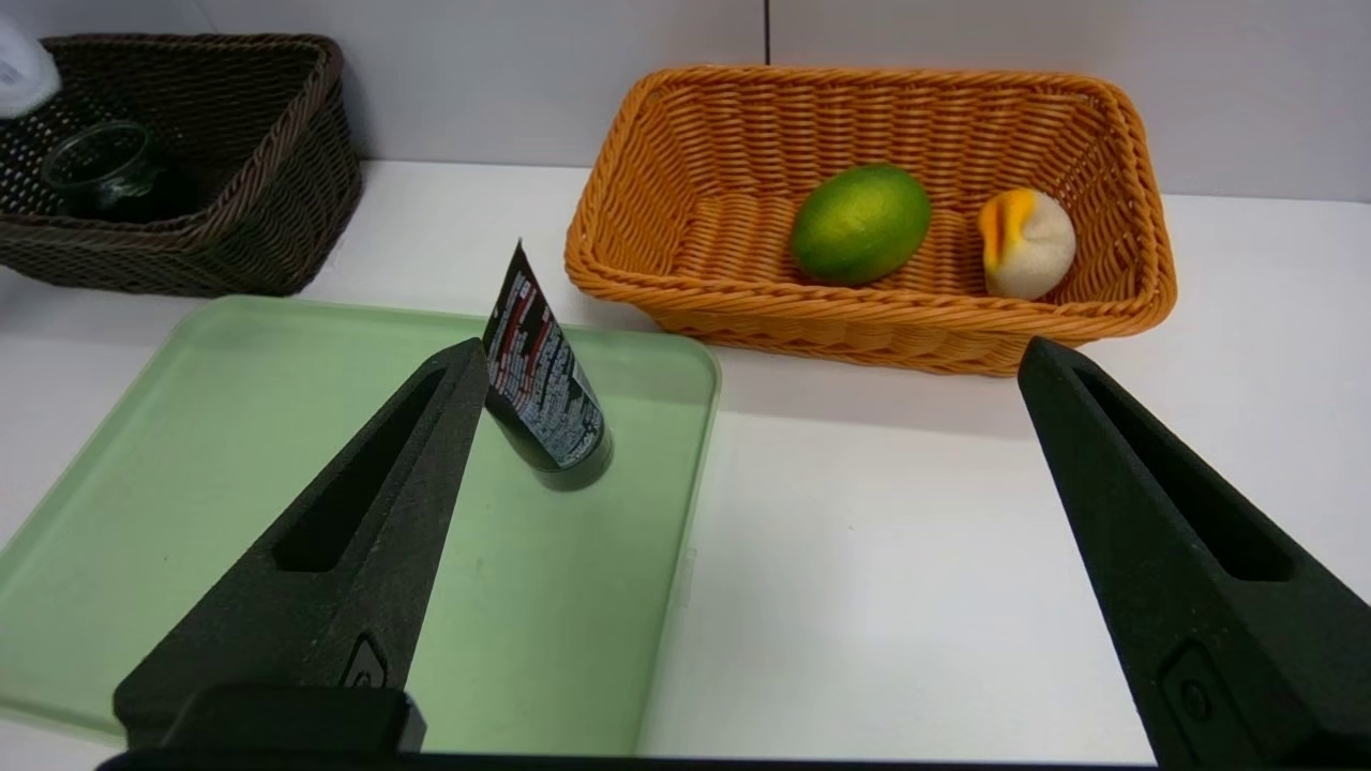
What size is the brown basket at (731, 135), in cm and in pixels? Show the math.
Physical size ≈ 29.4 cm
Edges: (576, 211), (1164, 228)
Size in pixels = √((1164 − 576)² + (228 − 211)²) = 588 px
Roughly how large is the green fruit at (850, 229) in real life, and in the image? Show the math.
Physical size ≈ 8.1 cm
Edges: (794, 258), (925, 192)
Size in pixels = √((925 − 794)² + (258 − 192)²) = 147 px
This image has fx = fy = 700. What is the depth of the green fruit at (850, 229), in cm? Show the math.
Depth = focal length × physical size / size in pixels = 700 × 8.1 / 147 = 38.6 cm
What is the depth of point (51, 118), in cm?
54.7
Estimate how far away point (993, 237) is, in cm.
38.5
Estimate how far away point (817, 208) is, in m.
0.395
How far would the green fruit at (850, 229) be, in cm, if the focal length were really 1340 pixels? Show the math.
Depth = focal length × physical size / size in pixels = 1340 × 8.1 / 147 = 73.8 cm
